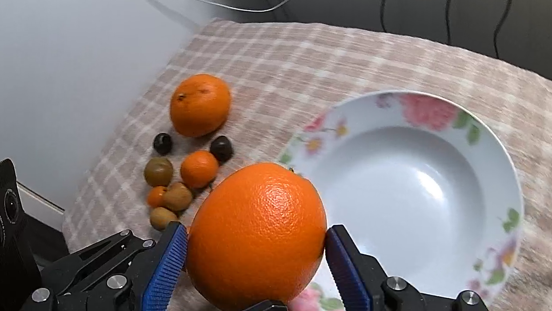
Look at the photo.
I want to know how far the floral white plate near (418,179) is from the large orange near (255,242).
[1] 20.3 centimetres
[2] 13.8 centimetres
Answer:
2
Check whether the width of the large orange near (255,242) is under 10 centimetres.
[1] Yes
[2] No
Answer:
1
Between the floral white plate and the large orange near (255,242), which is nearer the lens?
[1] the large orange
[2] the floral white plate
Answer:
1
